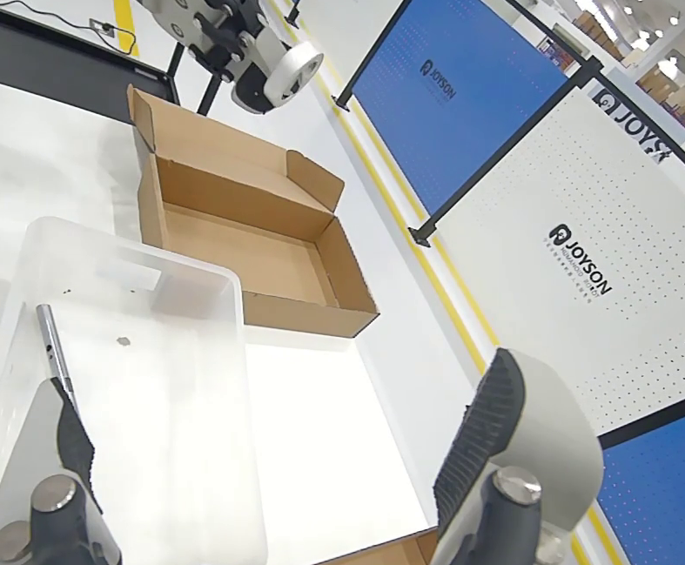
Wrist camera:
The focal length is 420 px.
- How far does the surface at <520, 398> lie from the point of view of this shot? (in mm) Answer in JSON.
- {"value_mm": 86}
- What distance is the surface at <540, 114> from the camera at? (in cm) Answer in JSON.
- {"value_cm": 215.2}
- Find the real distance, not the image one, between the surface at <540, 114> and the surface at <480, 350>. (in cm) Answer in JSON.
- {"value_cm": 115.8}
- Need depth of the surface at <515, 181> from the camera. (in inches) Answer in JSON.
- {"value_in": 85.4}
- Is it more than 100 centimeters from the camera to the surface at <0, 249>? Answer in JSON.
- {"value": false}
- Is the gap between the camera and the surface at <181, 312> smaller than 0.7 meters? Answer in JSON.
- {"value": true}
